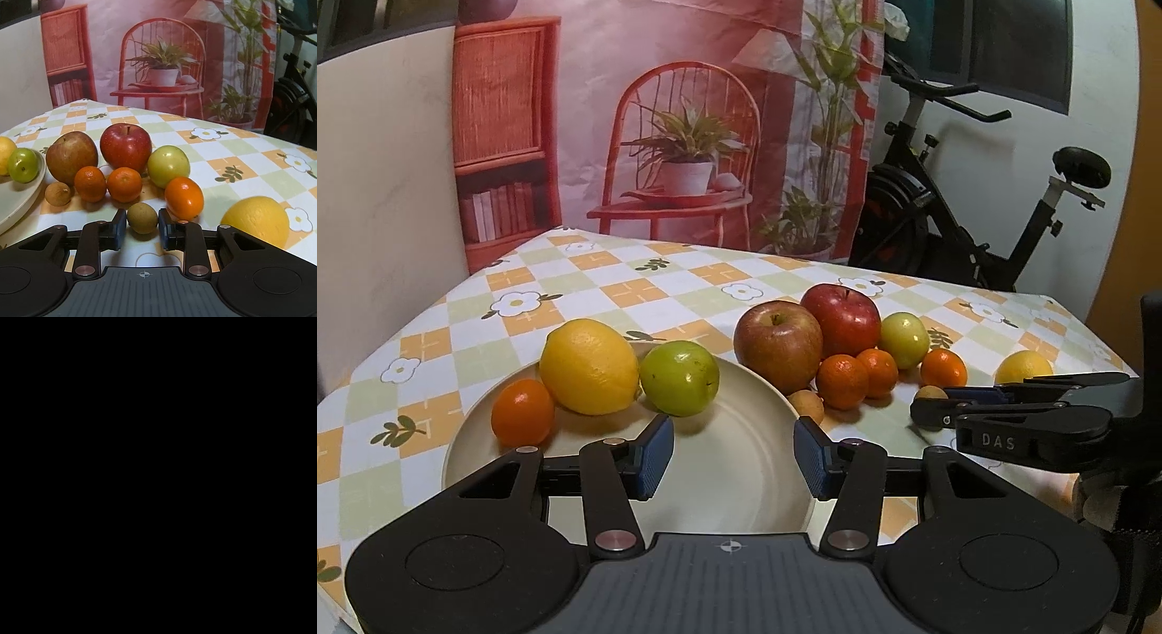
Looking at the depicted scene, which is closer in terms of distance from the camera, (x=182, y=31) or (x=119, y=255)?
(x=119, y=255)

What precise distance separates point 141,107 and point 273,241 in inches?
35.82

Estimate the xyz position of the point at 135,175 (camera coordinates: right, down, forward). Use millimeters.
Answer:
(-24, 18, 205)

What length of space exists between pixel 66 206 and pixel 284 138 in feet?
4.511

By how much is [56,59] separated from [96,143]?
2.147ft

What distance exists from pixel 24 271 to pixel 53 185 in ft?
0.529

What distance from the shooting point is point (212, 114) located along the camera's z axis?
3.501 ft

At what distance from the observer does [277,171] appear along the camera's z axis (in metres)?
0.264

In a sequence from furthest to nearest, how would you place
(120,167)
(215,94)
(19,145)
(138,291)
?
(215,94), (19,145), (120,167), (138,291)

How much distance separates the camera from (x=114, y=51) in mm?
766

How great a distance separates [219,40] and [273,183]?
0.916 meters

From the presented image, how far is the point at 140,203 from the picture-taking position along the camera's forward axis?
0.509 feet

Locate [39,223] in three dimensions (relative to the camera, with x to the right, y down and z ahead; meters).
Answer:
(-0.129, 0.071, 0.172)

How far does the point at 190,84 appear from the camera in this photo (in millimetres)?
947

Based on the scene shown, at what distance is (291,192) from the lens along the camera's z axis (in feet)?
0.718

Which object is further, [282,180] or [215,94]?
[215,94]

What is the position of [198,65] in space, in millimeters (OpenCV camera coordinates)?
(213, -477, 903)

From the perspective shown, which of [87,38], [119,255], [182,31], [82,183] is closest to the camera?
[119,255]

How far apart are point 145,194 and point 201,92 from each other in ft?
2.925

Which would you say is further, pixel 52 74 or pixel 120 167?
pixel 52 74

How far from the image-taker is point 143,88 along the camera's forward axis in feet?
2.951

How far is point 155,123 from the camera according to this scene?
41.6cm

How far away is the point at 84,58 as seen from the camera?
74.1 centimetres
